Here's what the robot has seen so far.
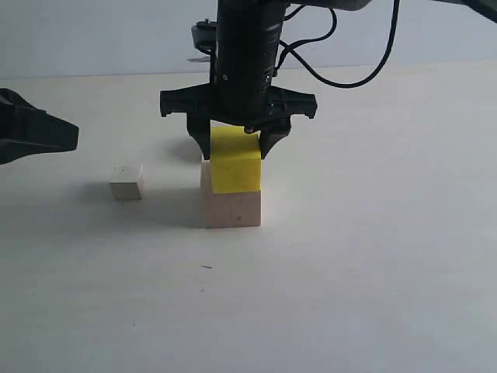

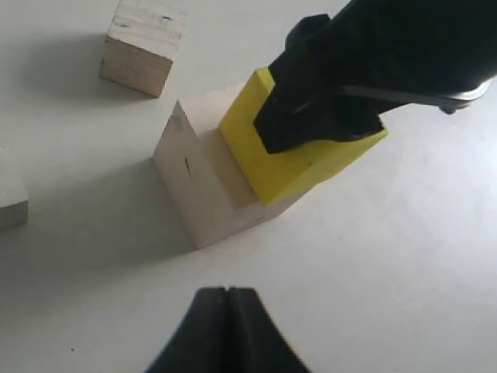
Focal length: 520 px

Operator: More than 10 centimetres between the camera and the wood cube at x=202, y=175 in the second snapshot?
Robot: Yes
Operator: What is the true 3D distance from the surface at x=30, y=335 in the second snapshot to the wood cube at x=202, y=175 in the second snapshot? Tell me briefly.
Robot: Somewhere around 14.1 centimetres.
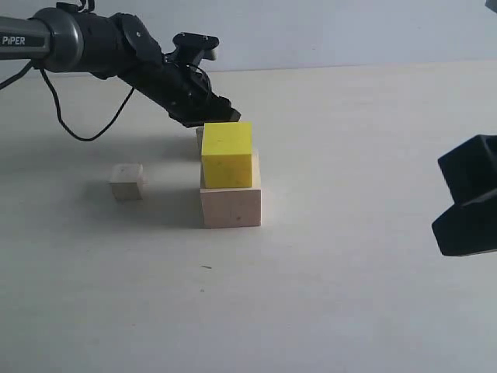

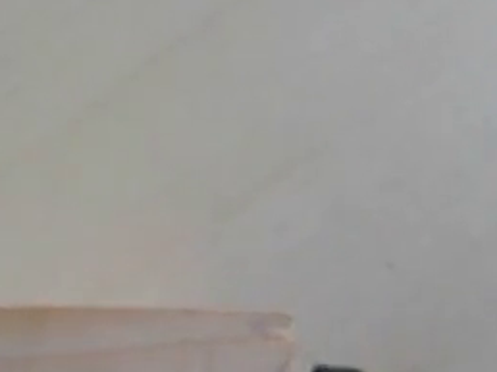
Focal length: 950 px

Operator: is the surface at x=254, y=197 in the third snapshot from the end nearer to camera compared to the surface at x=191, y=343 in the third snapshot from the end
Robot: No
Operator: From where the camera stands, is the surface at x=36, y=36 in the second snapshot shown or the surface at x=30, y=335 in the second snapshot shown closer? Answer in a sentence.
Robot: The surface at x=30, y=335 in the second snapshot shown is closer to the camera.
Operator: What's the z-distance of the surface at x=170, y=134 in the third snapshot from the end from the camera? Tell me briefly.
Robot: Estimated at 34.6 centimetres.
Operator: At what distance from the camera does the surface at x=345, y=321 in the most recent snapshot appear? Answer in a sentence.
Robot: I'd say 18.2 centimetres.
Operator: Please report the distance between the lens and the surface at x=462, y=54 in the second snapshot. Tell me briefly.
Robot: Depth: 18.5 centimetres.
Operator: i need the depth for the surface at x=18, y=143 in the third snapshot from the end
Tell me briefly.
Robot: Roughly 35.4 centimetres from the viewpoint.
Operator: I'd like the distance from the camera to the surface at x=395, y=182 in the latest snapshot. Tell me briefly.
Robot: Around 19.2 centimetres.
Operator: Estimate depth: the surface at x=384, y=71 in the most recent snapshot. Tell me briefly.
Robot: 19.7 centimetres.
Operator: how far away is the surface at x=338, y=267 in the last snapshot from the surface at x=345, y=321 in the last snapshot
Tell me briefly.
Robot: About 1.0 centimetres.
